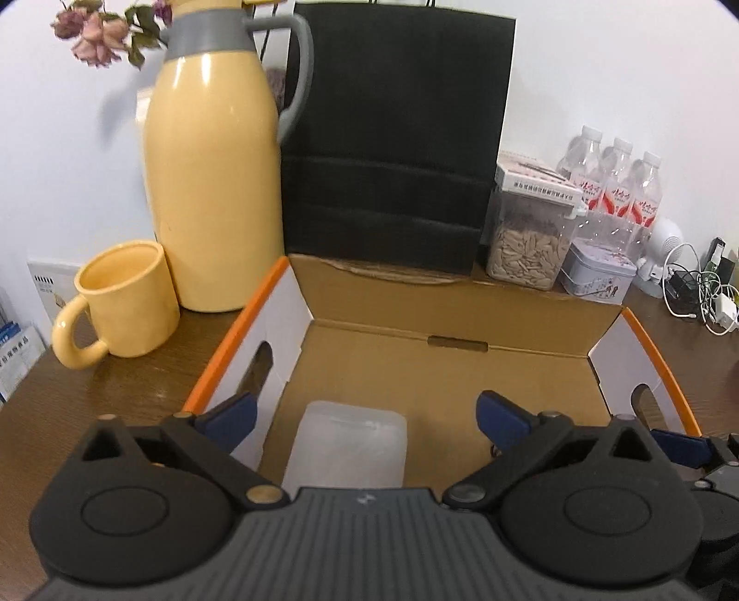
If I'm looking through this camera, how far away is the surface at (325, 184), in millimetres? Roughly 398 mm from the viewpoint.
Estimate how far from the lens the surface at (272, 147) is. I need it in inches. Estimated at 11.3 in.
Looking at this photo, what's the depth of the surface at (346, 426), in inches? About 7.4 in from the camera.
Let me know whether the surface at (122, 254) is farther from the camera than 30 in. No.
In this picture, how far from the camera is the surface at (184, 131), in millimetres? Estimated at 228 mm.
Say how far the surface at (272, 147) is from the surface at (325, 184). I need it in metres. Roughly 0.118 m in a straight line.
